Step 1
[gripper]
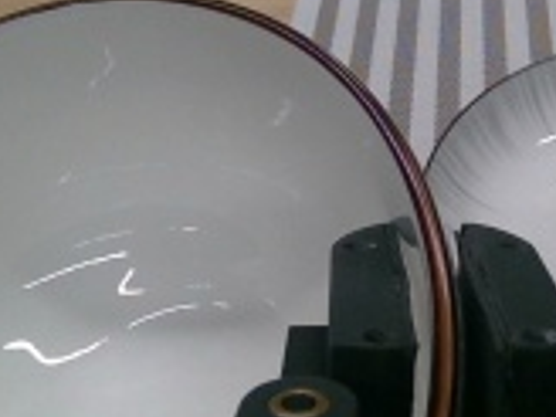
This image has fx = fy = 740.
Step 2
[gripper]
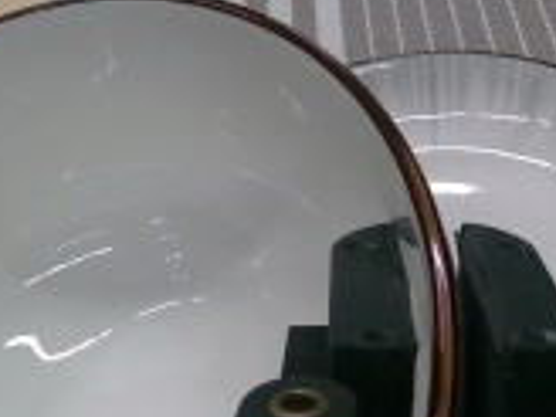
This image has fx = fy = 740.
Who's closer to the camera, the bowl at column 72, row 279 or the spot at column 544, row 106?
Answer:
The bowl at column 72, row 279
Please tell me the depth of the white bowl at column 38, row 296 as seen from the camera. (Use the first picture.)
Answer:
Roughly 18.3 cm
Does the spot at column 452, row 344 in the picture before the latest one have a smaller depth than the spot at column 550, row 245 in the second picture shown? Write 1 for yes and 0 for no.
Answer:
1
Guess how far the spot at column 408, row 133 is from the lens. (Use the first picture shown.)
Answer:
Roughly 33.7 cm
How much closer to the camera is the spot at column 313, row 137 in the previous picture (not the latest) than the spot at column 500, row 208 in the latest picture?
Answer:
9.8 cm
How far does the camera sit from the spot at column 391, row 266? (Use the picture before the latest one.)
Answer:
Roughly 9.3 cm
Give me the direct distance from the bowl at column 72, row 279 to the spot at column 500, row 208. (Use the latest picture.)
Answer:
Roughly 14.0 cm
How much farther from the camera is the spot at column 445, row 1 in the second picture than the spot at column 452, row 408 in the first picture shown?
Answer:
25.6 cm
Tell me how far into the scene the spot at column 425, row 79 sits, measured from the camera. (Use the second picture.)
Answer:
Roughly 26.4 cm
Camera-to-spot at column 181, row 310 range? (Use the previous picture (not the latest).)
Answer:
Roughly 17.6 cm
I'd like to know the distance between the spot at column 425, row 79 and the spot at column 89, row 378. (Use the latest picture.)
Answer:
Roughly 15.7 cm
